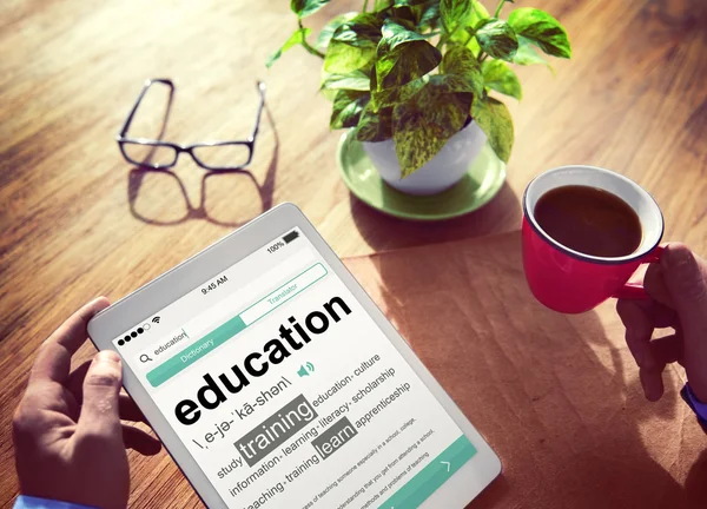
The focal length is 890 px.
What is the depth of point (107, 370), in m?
0.559
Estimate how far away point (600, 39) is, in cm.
85.2
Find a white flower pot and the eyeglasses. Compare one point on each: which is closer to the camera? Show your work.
White flower pot: at (433, 169), depth ≈ 68.1 cm
Eyeglasses: at (196, 151), depth ≈ 77.1 cm
Depths: 68.1 < 77.1
Closer to the camera: white flower pot
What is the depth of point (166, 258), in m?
0.705
